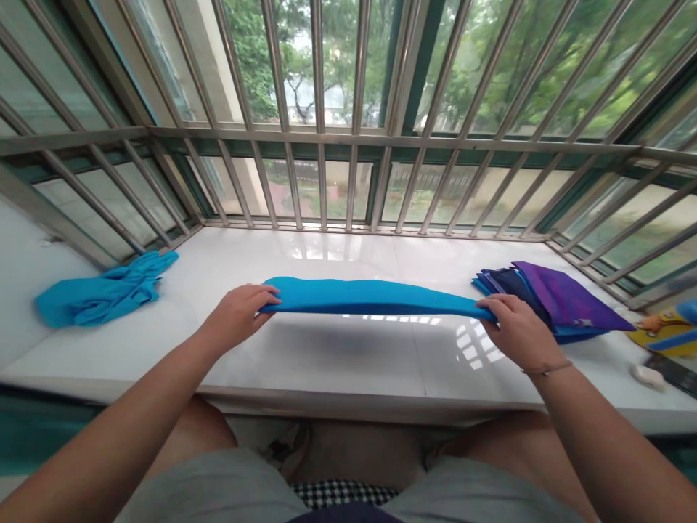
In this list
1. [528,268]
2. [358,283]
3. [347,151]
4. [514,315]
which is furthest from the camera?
[347,151]

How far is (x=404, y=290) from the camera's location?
0.489 metres

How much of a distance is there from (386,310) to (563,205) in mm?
919

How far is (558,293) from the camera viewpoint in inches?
21.55

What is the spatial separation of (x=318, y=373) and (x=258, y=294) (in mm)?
257

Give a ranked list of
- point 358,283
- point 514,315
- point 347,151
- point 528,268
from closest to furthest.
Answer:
1. point 514,315
2. point 358,283
3. point 528,268
4. point 347,151

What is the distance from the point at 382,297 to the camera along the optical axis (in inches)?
17.89

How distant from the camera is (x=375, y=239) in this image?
3.244 ft

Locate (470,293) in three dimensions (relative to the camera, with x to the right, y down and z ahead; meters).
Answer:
(0.516, 0.177, 0.970)

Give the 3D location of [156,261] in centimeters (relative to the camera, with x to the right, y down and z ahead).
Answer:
(-57.0, -0.1, 66.5)

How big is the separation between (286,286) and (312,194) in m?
5.527

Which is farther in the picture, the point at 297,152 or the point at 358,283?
the point at 297,152

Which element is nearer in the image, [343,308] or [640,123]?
[343,308]

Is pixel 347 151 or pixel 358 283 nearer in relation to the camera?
pixel 358 283

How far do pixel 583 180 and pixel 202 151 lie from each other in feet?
4.258

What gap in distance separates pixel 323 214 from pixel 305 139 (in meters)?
0.327

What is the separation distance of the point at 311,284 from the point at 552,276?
2.049 ft

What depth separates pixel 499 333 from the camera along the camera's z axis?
1.292ft

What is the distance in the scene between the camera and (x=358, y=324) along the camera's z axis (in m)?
0.560

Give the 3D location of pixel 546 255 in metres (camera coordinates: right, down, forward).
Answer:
(0.773, -0.030, 0.882)

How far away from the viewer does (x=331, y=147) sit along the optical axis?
0.686 metres

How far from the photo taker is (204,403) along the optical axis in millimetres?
527

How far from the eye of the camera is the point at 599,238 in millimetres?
787
